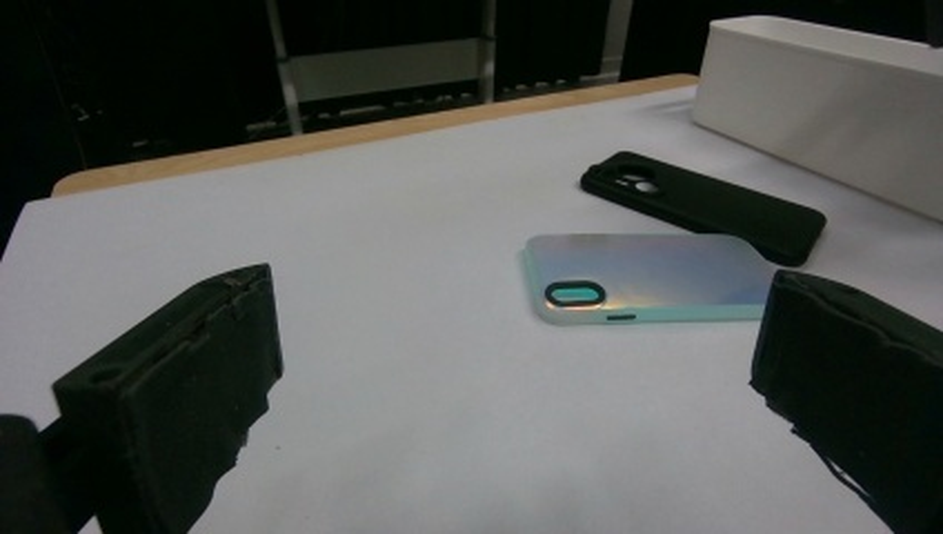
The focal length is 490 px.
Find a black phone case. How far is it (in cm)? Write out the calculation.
Pixel: (699, 203)
Edge pixels: (590, 167), (813, 242)
Size in the image = √((813 − 590)² + (242 − 167)²) = 235 px
True size ≈ 16.1 cm
Depth = focal length × true size ÷ size in the image = 490 × 16.1 ÷ 235 = 33.6 cm
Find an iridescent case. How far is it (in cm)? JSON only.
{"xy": [608, 277], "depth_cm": 27.9}
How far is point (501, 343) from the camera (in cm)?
24.8
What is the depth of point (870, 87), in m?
0.358
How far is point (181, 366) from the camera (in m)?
0.062
